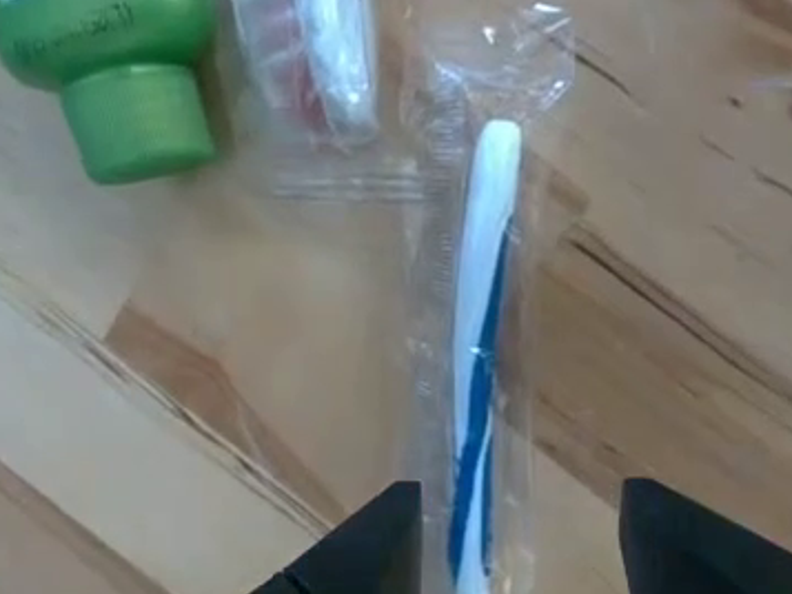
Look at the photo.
I need to know whether the green cap at pixel column 132, row 105 is too wide for fingers that open to 0.009 m. Is it?

Yep.

Which lateral direction should the green bottle be displaced in so that it is horizontally centred in the frame, the camera remaining stationary?

right

Centring the green cap at pixel column 132, row 105 horizontally in the frame: does it need to travel right or left?

right

